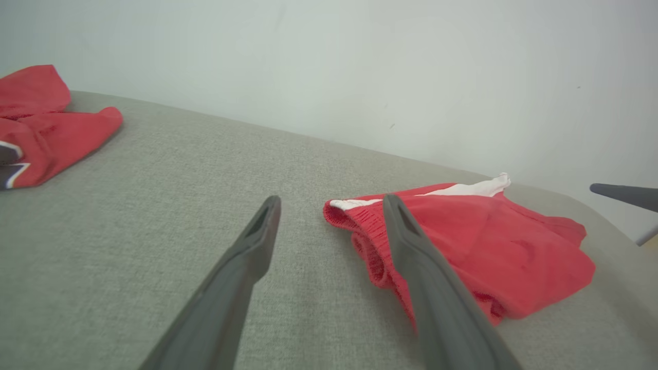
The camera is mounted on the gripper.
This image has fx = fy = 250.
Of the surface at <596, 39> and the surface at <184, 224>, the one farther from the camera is the surface at <596, 39>.
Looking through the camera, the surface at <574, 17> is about 43.5 cm away.
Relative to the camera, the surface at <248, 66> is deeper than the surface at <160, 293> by 30.8 cm.
